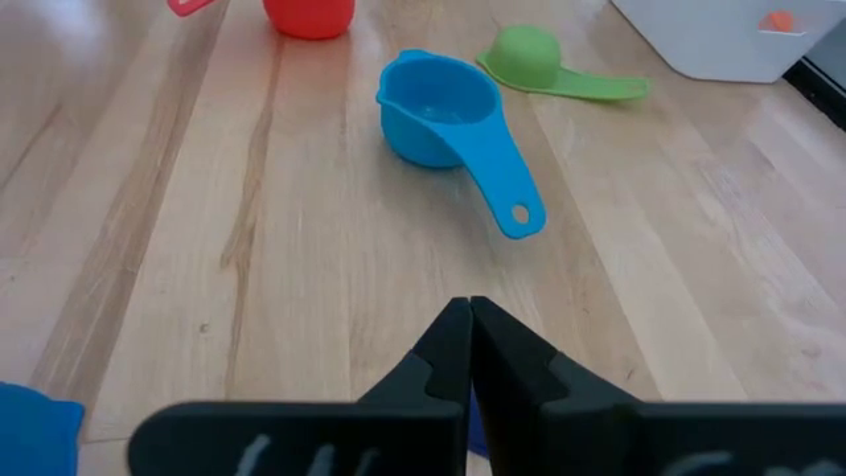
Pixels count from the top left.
[INFO] Up/down (gripper camera) from the tool axis to the light blue cup at (x=444, y=127): Up
[INFO] the red cup at (x=307, y=24) vert. offset from the tool axis, wrist cam: 0.094 meters up
[INFO] move to the white basket at (x=703, y=33) in tool frame: 0.228 meters to the right, then 0.094 meters up, then 0.308 meters forward
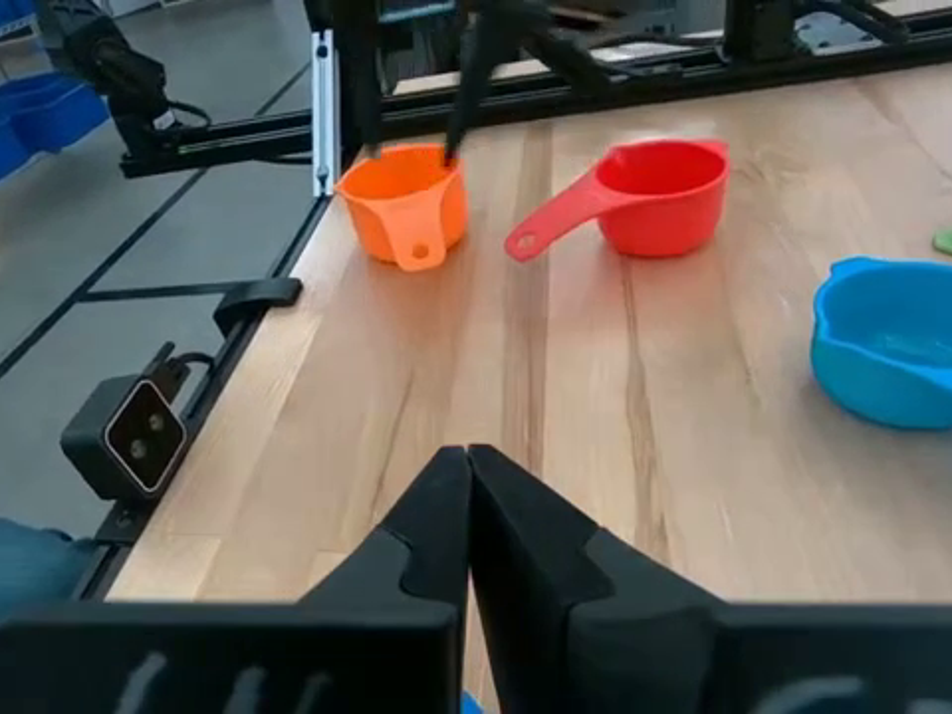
[INFO] Up/down (gripper camera) from the tool axis to the red cup at (x=649, y=205): Up
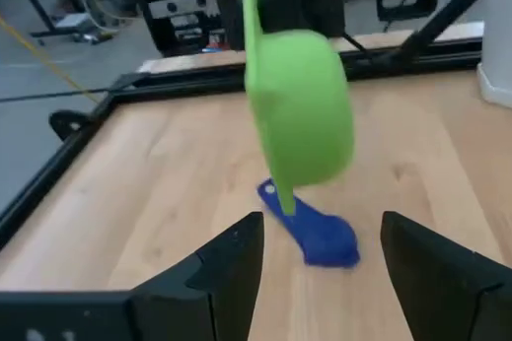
[INFO] Up/down (gripper camera) from the tool axis to the small green plastic measuring cup at (x=296, y=82): Up
